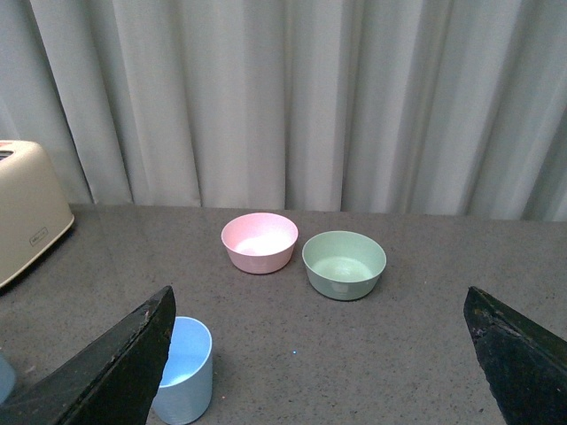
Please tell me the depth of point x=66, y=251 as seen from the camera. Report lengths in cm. 59.4 cm
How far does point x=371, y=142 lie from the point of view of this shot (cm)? 66.9 cm
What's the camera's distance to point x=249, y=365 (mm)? 404 mm
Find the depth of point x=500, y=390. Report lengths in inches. 3.4 in
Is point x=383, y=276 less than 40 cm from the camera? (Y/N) N
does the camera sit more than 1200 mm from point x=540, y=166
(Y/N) N
